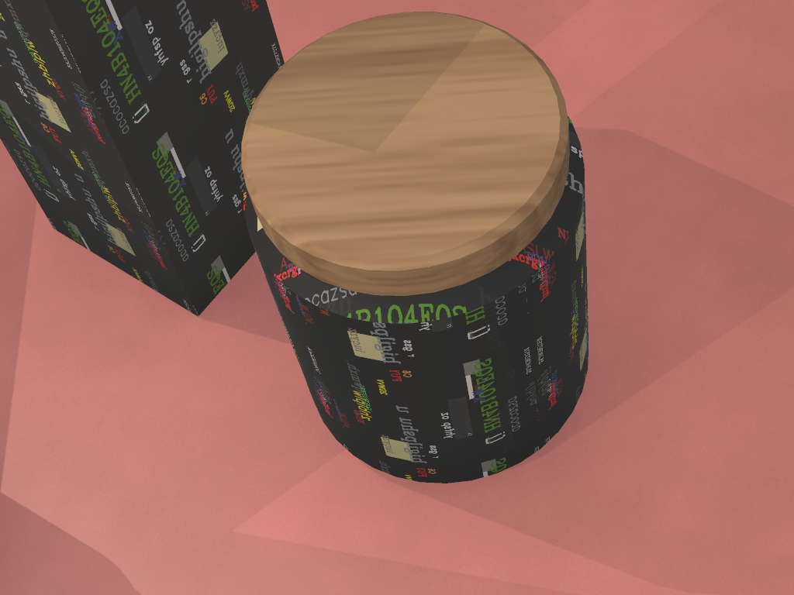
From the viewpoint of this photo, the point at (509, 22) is 51.3 centimeters away.
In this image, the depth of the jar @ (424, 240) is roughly 31.9 centimeters.
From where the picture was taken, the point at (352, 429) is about 39.9 centimeters away.
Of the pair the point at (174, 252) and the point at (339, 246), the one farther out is the point at (174, 252).
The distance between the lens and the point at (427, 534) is 40.8 centimeters.
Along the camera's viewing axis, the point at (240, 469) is 42.8 centimeters out.
